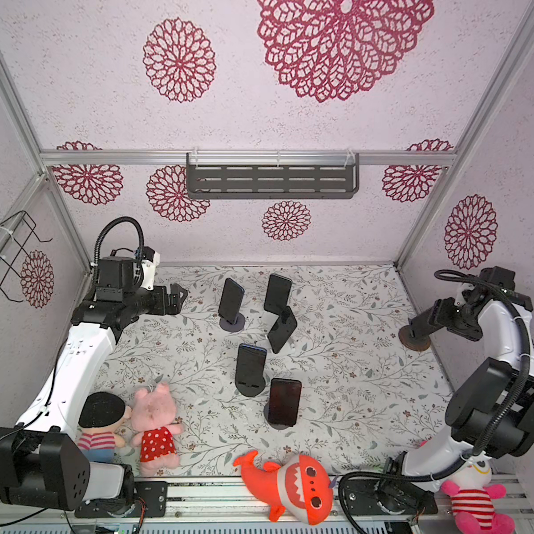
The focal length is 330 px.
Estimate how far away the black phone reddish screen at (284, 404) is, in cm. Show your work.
Real size ≈ 7.9 cm
Endpoints: (268, 400), (300, 408)
Size in pixels = √((300 - 268)² + (408 - 400)²) = 33 px
Depth = focal length × real size / size in pixels = 330 × 7.9 / 33 = 79.0 cm
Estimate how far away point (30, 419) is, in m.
0.423
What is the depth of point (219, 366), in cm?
97.3
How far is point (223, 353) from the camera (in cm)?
99.9
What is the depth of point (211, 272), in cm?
121.9
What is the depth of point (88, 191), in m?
1.045
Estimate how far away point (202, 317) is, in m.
1.087
